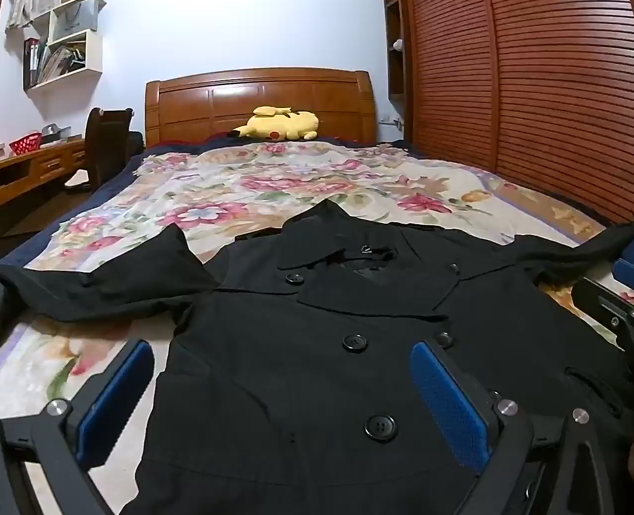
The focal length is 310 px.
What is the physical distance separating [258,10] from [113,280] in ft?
6.570

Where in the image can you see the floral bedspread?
[266, 181]

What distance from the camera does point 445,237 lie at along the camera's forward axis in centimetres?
48.2

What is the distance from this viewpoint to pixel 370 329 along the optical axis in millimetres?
299

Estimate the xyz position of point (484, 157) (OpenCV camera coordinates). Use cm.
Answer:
(71.0, -40.9, 109.3)

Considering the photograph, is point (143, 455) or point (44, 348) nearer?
point (143, 455)

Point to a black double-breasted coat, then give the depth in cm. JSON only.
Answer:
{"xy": [336, 321], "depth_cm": 31.2}

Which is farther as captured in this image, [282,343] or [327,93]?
[327,93]

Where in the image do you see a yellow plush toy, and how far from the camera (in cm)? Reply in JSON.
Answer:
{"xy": [281, 124], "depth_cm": 154.7}

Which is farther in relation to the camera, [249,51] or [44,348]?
[249,51]

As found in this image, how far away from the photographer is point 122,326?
0.963 feet

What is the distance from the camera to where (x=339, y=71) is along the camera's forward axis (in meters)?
1.744

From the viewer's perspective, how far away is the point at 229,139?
58.19 inches

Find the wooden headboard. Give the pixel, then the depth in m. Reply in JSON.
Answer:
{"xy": [261, 101], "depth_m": 1.668}

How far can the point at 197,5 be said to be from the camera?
4.464 feet

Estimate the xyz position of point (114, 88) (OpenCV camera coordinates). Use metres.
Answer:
(-1.291, -1.117, 1.454)

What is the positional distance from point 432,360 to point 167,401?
169 mm

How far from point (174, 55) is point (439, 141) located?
167.1 cm

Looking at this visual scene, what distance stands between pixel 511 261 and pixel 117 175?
1.437 meters

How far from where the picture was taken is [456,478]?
0.140 m

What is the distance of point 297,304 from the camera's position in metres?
0.335
